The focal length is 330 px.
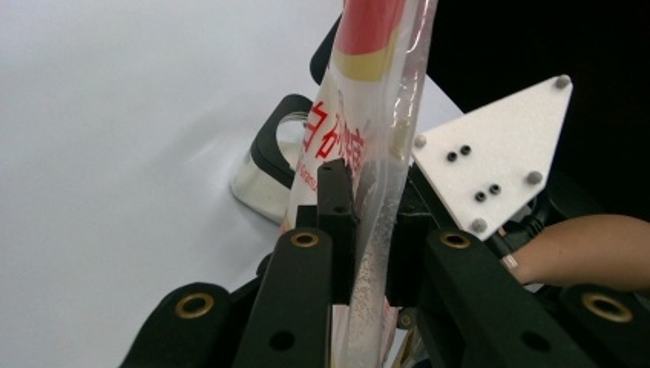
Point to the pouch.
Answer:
(368, 115)

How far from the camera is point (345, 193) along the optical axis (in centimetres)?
9.2

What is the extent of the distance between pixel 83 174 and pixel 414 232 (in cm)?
26.2

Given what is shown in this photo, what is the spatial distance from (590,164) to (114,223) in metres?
0.861

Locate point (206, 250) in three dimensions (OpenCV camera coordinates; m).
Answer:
(-0.096, 0.054, 0.268)

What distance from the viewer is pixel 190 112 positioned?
0.307m

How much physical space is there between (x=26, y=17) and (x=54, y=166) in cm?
13.5

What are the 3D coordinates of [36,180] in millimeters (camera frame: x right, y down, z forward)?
(-202, -3, 230)

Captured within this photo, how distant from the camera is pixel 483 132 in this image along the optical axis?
0.153 meters

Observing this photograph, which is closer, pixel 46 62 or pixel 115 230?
pixel 115 230

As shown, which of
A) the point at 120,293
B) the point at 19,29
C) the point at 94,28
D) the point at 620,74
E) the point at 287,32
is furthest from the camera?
the point at 620,74

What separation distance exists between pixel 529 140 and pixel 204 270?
9.28 inches

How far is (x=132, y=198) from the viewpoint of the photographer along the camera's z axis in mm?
256

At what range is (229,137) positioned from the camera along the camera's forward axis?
31.7 cm

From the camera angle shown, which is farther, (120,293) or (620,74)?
(620,74)

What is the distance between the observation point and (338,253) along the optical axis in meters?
0.083

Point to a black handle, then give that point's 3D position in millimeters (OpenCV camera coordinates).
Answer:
(267, 149), at (-41, -24, 234)

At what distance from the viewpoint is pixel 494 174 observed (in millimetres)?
147

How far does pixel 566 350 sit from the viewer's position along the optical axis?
0.047 meters
